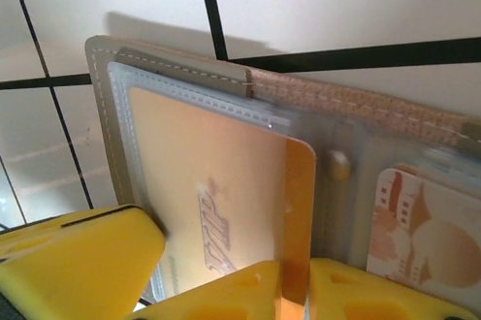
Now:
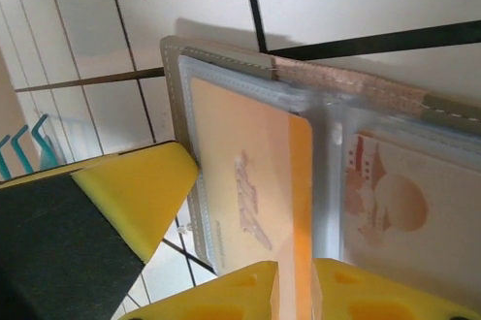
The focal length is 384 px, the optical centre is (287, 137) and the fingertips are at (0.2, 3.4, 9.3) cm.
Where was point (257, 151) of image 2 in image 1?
[231, 179]
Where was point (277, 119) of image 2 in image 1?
[259, 142]
